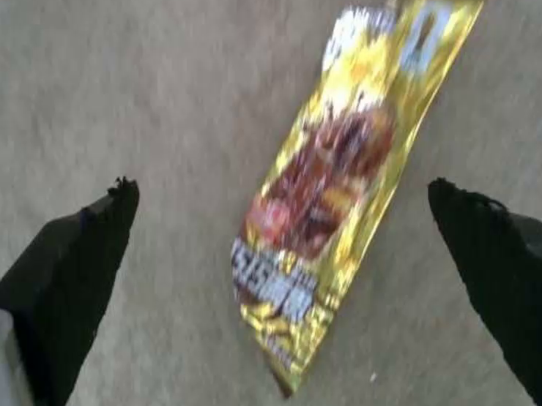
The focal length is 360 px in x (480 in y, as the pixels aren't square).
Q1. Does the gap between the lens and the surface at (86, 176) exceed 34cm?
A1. no

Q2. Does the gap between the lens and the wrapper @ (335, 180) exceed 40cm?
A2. no

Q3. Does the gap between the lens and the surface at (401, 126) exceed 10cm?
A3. yes

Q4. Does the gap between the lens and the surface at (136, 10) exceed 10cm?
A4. yes

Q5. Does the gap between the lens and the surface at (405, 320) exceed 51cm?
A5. no

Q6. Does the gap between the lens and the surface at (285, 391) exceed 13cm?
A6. yes

